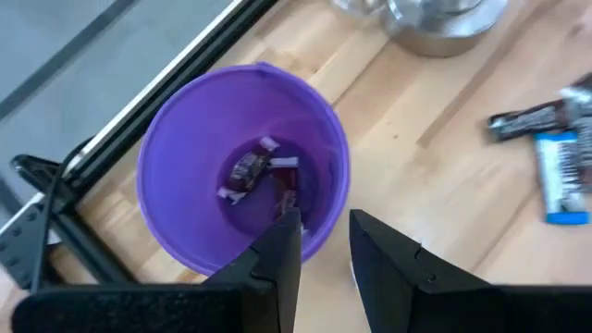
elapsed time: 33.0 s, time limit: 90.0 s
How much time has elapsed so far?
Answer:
The elapsed time is 33.0 s.
Does pixel (6, 101) lie farther from the camera than pixel (215, 72)?
Answer:
Yes
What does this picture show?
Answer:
It shows a black gripper over a wooden surface with a purple container, small wrapped items and a shiny metal object.
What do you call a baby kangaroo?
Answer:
A joey
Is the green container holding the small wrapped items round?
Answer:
Yes, its rim is round, but the container is purple rather than green.
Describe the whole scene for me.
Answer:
A round purple container with a couple of small brown wrapped items inside sits on a light wooden surface. A shiny metal object is near the top, and a few more small packets, some dark and one blue and white, lie on the right. Black gripper fingers reach in from the bottom, and a dark frame runs along the left side.
distance from pixel (6, 101) to the purple basket near (190, 139), in inches? Round it.
Answer:
66 inches
